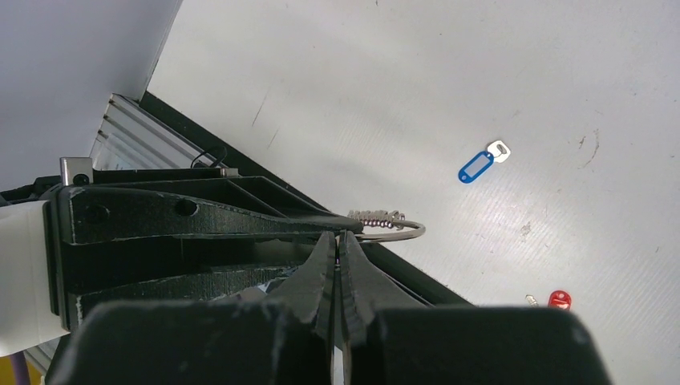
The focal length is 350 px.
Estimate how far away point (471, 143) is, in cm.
42.7
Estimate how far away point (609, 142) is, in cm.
38.5
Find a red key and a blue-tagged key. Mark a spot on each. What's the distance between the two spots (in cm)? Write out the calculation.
Red key: at (560, 298), depth ≈ 40.9 cm
Blue-tagged key: at (496, 152), depth ≈ 41.9 cm
Offset in the image plane ≈ 19.0 cm
Depth offset = 41.9 − 40.9 = 1.0 cm
Total distance = √(offset in the image plane² + depth offset²) = √(19.0² + 1.0²) = 19.0 cm
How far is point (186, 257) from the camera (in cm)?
15.7
